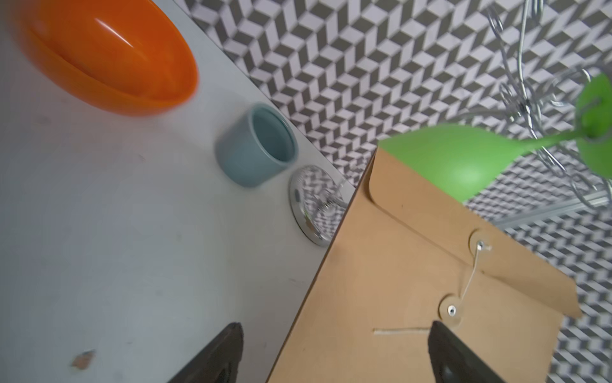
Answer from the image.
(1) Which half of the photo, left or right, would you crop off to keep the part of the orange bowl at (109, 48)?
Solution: right
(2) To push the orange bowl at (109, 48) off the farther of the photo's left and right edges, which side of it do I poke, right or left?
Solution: left
